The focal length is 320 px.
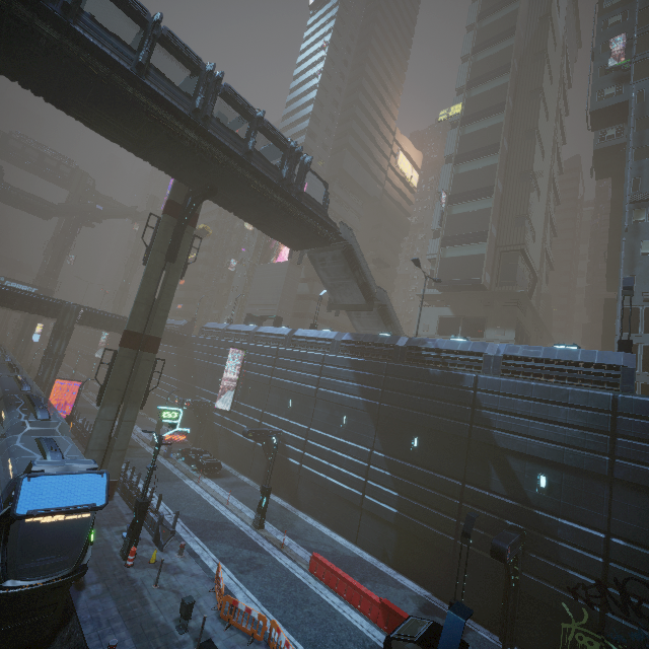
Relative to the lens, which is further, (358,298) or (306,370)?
(358,298)

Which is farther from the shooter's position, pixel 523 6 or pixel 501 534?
pixel 523 6

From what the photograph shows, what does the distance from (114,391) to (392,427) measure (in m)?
17.5

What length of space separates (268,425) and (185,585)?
15209 mm

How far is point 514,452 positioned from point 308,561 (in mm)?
12522

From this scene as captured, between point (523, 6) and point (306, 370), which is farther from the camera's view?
point (523, 6)

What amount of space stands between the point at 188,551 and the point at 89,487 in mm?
7549

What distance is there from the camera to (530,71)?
43.1 metres

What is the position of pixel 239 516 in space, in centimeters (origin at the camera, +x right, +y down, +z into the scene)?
(-555, 1259, 2127)

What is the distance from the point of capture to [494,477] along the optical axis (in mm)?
17000

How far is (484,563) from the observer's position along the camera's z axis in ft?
52.9

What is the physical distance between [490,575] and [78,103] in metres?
30.6

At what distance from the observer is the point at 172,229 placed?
21.7m

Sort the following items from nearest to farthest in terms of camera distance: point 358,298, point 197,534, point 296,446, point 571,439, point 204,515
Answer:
point 571,439 → point 197,534 → point 204,515 → point 296,446 → point 358,298

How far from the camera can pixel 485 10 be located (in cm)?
4731

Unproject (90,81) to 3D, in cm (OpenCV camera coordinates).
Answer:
(-1025, -1065, 1423)

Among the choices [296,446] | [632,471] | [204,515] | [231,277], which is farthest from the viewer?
[231,277]

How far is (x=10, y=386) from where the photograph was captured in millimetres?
25703

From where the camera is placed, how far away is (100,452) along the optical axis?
19.2 m

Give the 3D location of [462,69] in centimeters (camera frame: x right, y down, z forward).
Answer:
(2162, -3984, 5069)

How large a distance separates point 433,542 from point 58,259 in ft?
259

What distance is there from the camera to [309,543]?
65.2ft

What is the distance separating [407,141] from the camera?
70938 millimetres
